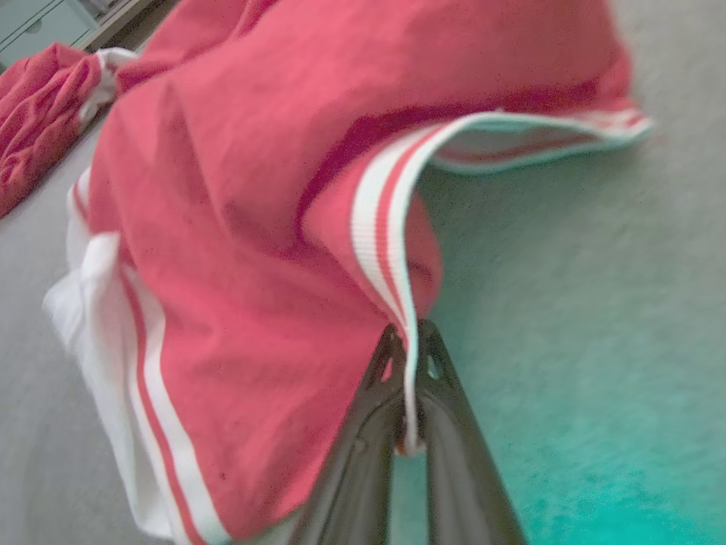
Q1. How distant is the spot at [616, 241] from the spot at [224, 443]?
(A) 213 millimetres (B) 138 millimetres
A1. B

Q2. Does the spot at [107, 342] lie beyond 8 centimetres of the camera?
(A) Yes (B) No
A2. A

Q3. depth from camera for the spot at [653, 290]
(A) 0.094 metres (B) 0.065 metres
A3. A

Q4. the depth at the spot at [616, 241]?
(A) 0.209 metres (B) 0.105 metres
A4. B

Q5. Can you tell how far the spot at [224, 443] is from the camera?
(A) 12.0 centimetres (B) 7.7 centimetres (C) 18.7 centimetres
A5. A

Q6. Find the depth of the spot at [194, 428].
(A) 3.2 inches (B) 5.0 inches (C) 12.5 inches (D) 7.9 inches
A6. B

